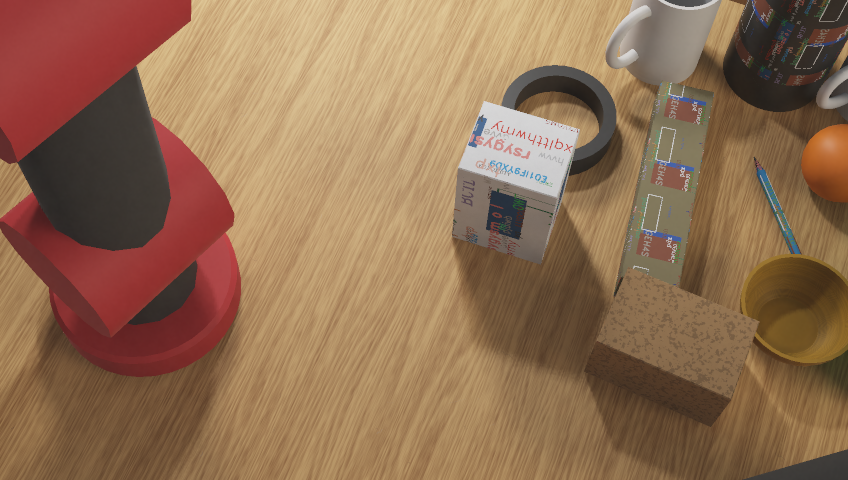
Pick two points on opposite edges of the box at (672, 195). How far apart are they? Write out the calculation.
Physical size: about 4.7 cm
Edges: (636, 188), (694, 200)
Size in pixels = sqrt((694 - 636)^2 + (200 - 188)^2) = 59 px
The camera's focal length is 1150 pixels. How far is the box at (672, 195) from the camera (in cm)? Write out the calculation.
Distance = focal length * physical size / size in pixels = 1150 * 4.7 / 59 = 91.6 cm
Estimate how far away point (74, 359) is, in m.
0.890
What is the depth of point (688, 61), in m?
0.994
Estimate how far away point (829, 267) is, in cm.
89.6
